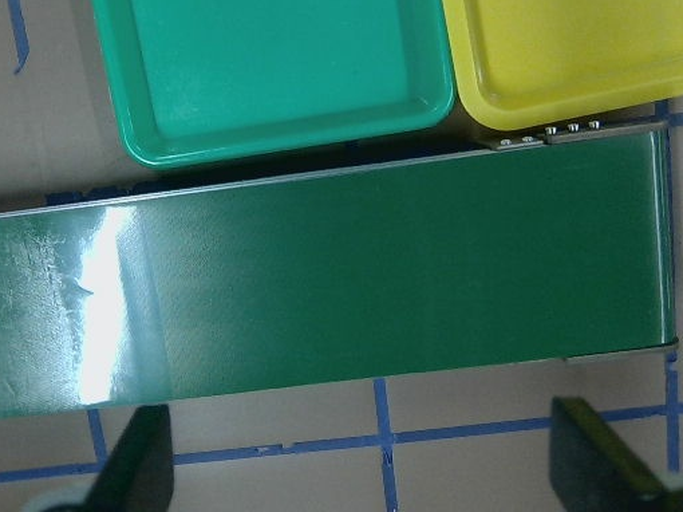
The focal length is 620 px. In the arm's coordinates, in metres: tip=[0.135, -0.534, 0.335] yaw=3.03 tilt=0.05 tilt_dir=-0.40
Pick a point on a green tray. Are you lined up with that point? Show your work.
Green tray: pixel (268, 3)
Where the gripper would land: (346, 236)
Offset right in the picture ~ -0.056 m
Offset up in the picture ~ 0.168 m
Picture right, in the arm's axes = (cos(yaw), sin(yaw)) = (cos(3.03), sin(3.03)) = (-0.994, 0.111)
Picture up, in the arm's axes = (-sin(yaw), cos(yaw)) = (-0.111, -0.994)
Move = offset right * picture right + offset up * picture up = -0.056 * (-0.994, 0.111) + 0.168 * (-0.111, -0.994) = (0.037, -0.173) m
Target = tip + move = (0.135, -0.534) + (0.037, -0.173) = (0.172, -0.707) m
Length of the move = sqrt(0.037**2 + (-0.173)**2) = 0.177 m
Lined up (within 0.02 m)? 0.177 >= 0.02, so no
